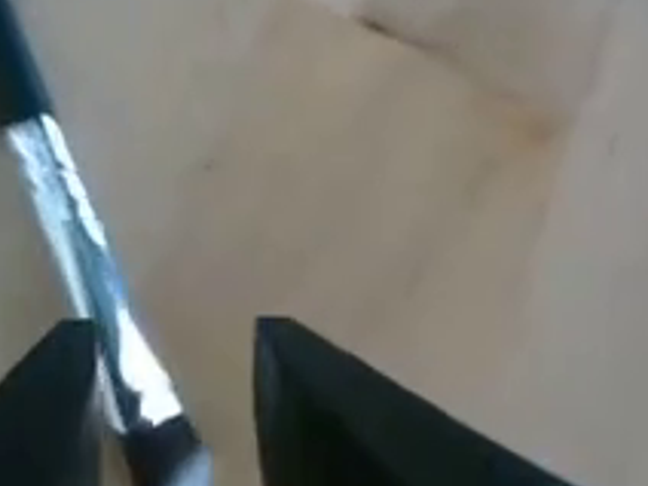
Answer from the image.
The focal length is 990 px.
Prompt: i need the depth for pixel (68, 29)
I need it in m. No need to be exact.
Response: 0.13 m, roughly.

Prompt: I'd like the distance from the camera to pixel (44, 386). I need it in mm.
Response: 84 mm or so.

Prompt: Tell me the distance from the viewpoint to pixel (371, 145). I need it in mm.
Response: Depth: 138 mm.

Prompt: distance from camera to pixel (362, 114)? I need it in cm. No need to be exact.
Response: The camera is 14 cm from pixel (362, 114).

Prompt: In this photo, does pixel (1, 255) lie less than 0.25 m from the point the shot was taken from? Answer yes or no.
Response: yes

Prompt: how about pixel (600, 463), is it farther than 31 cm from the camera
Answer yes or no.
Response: no

